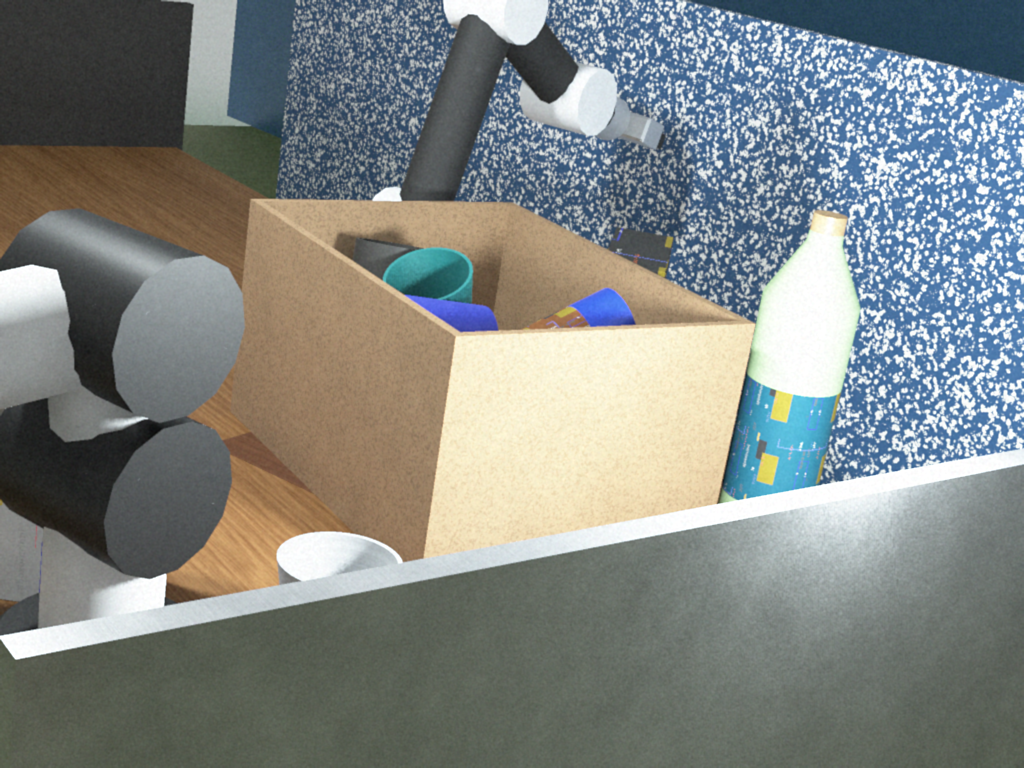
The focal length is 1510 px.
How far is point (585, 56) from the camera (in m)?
2.09
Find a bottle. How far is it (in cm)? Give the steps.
Location: (794, 369)
Edge pixels: (750, 352), (844, 373)
Span in the image = √((844 - 750)² + (373 - 352)²) = 96 px
Real span ≈ 8.5 cm
Distance = focal length · real span / span in the image = 1510 · 8.5 / 96 = 133.7 cm
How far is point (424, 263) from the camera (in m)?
1.44
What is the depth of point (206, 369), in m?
0.94
